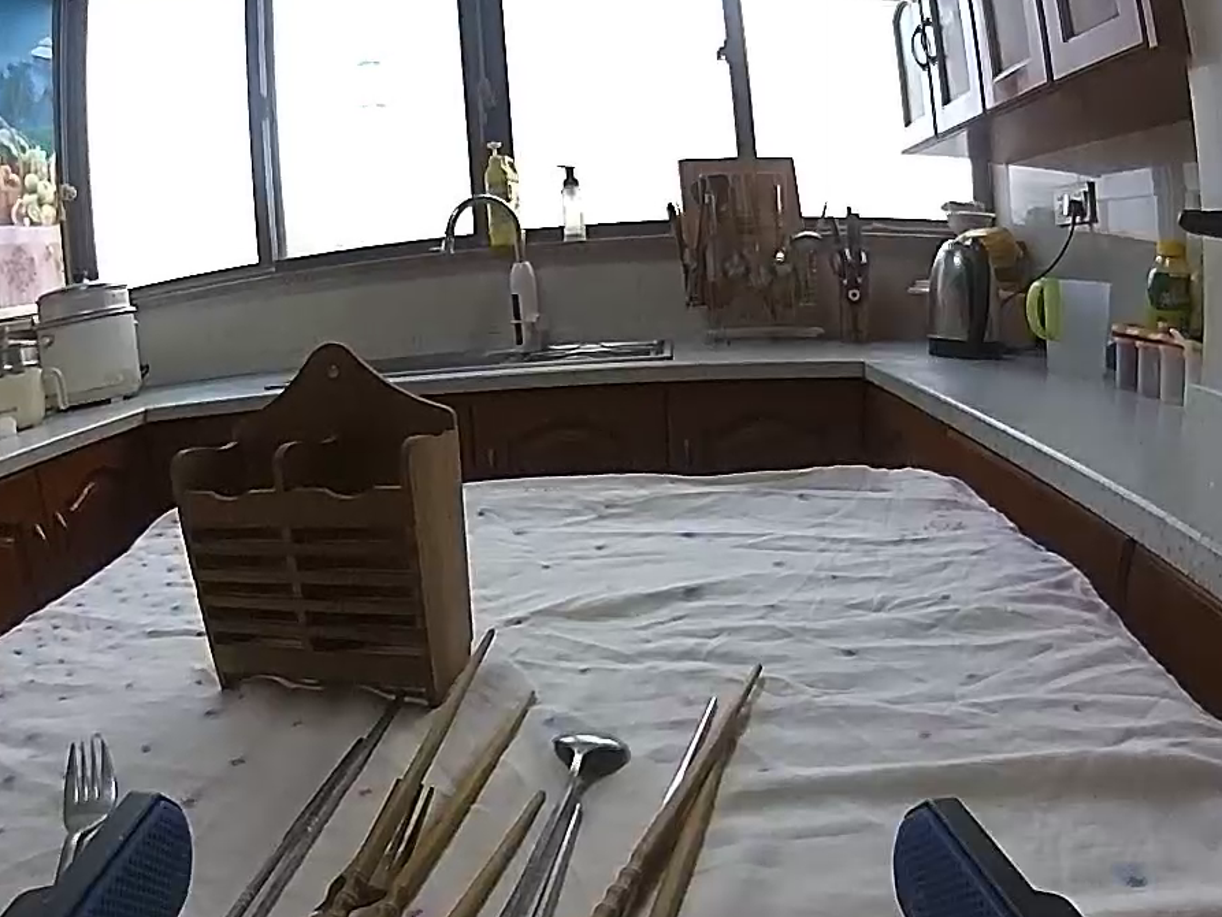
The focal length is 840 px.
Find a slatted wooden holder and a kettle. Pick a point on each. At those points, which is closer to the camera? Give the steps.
Slatted wooden holder: at (327, 538), depth ≈ 41.7 cm
Kettle: at (966, 304), depth ≈ 133.4 cm
Compare the depths: 41.7 < 133.4
Closer: slatted wooden holder
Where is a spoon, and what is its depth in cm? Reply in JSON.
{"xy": [593, 754], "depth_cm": 36.4}
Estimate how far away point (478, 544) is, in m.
0.672
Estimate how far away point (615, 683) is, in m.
0.436
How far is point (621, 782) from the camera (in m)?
0.349
